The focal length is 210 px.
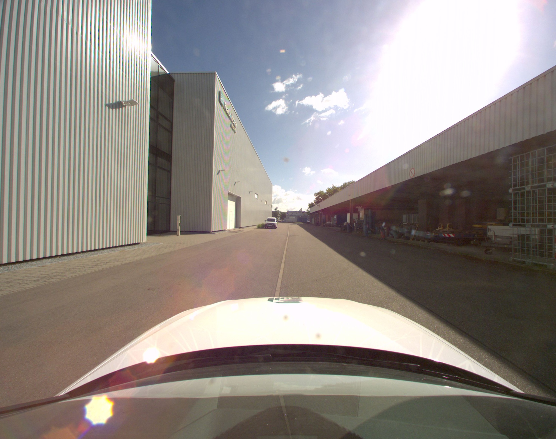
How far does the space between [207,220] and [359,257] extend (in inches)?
564

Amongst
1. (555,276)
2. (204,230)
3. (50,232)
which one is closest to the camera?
(555,276)

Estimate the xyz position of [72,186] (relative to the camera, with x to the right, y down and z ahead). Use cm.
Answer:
(-674, -101, 670)

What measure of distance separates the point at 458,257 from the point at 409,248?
2540 mm

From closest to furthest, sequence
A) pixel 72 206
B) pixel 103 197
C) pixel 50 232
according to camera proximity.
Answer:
pixel 50 232 < pixel 72 206 < pixel 103 197

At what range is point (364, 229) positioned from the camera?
70.4 feet

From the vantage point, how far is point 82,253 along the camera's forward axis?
711 cm

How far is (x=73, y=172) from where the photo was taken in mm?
6712

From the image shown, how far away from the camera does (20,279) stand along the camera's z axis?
443 centimetres

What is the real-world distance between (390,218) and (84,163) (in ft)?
91.4

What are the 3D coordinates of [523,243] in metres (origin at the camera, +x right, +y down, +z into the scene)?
(7.94, 0.81, 6.85)

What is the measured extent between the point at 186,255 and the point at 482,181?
2361 centimetres

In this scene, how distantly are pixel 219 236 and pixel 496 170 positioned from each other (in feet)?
67.6

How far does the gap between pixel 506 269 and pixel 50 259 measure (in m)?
13.4

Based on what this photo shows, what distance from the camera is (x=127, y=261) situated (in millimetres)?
6537

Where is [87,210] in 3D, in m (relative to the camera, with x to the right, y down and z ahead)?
(-6.74, -0.28, 7.21)

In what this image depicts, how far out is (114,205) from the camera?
8300 mm

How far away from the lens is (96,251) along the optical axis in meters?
7.64

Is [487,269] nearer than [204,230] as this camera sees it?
Yes

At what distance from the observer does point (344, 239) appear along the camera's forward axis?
15.2m

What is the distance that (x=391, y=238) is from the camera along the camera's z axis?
48.6ft

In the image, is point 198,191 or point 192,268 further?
point 198,191

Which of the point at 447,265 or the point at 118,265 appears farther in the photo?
the point at 447,265
